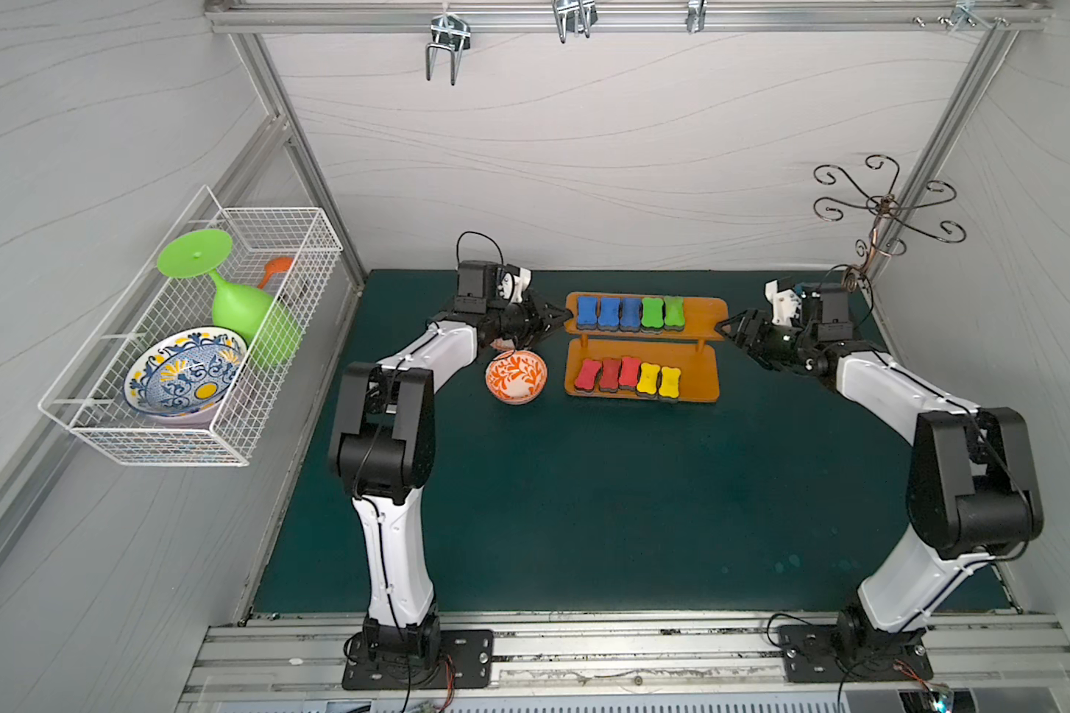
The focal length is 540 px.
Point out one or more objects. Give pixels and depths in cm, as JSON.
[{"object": "white wire basket", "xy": [211, 345], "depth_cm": 64.0}, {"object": "blue yellow patterned bowl", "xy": [190, 371], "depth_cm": 64.1}, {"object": "metal jewelry stand", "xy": [887, 215], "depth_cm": 89.4}, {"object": "orange item in basket", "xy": [274, 265], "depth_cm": 78.8}, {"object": "aluminium base rail", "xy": [533, 659], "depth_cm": 76.7}, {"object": "green plastic goblet", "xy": [199, 253], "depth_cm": 59.2}]
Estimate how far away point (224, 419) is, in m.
0.56
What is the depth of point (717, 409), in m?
1.02
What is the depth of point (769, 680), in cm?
74.7
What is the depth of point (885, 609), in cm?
62.4
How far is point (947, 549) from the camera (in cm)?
50.5
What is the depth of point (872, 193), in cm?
92.0
